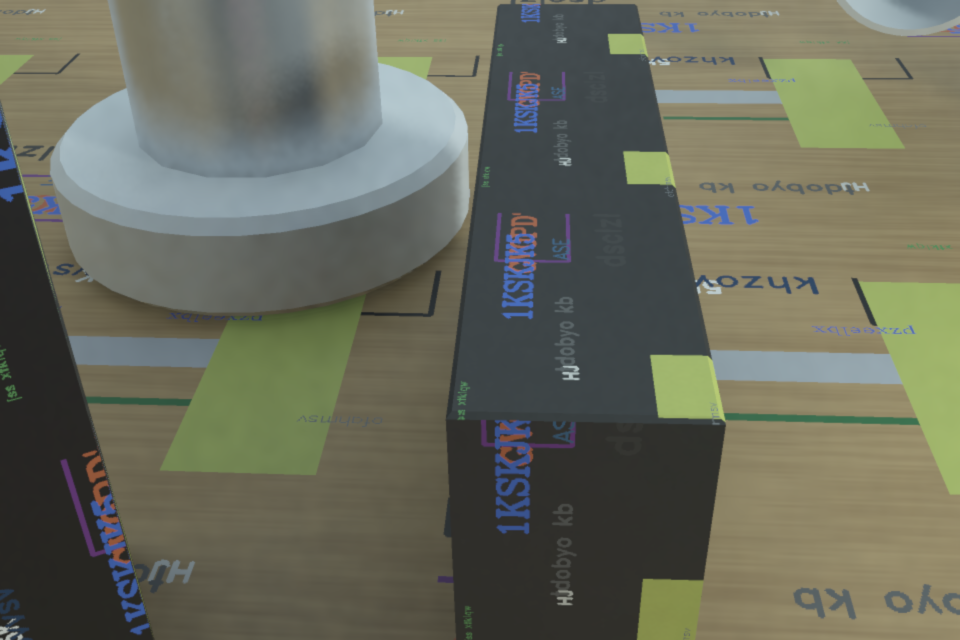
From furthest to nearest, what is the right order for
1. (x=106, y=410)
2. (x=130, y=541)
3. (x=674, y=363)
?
(x=106, y=410)
(x=130, y=541)
(x=674, y=363)

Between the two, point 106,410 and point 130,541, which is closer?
point 130,541

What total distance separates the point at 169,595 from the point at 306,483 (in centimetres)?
4.5

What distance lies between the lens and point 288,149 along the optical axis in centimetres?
33.3

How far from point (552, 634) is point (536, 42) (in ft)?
0.494

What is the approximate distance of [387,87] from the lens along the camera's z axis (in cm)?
39.4

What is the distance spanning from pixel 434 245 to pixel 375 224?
0.101ft

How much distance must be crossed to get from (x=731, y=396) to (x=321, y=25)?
6.38 inches

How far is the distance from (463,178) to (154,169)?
101mm

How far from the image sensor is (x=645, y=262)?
0.175m

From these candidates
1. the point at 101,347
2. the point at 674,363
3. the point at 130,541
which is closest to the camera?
the point at 674,363

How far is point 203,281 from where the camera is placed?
0.322 meters

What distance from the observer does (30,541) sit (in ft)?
0.510

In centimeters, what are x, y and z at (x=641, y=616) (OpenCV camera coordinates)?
(2.5, 4.6, 16.4)

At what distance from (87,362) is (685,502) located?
0.219m

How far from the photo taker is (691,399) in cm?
14.5

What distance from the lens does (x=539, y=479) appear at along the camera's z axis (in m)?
0.149

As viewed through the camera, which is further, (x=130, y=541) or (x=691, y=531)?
(x=130, y=541)

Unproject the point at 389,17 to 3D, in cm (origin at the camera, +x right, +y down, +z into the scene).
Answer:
(-4.8, -16.1, 56.7)

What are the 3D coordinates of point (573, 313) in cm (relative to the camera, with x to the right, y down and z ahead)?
(1.4, -0.1, 16.3)

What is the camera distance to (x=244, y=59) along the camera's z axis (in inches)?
12.34

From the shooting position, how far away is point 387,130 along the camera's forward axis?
0.363 meters
